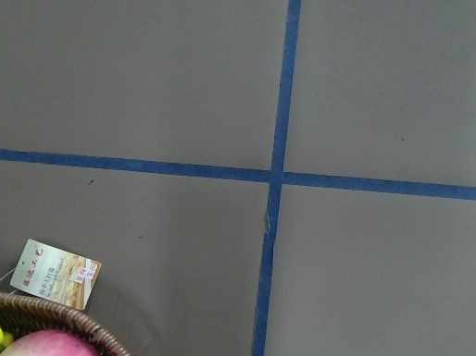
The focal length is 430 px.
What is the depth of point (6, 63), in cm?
38.4
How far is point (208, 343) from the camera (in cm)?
35.2
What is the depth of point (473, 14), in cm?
33.0
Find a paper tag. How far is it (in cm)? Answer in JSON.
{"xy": [52, 273], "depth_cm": 36.1}
